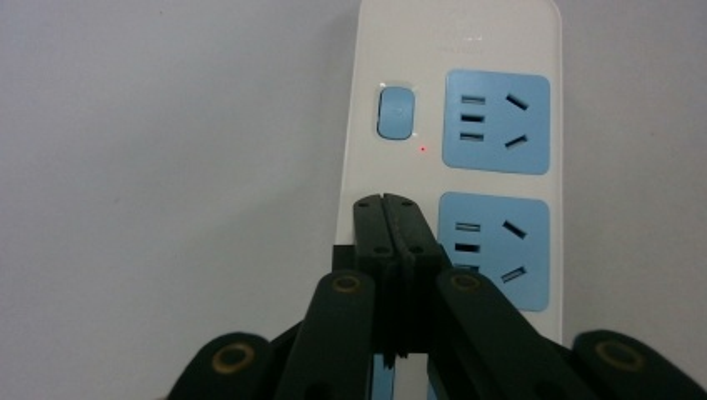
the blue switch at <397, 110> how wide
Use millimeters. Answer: approx. 11 millimeters
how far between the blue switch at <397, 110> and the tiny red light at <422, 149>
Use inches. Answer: approx. 0.6 inches
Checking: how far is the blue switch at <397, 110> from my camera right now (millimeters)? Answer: approx. 123 millimeters
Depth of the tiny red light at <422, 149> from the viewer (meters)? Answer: approx. 0.120 meters
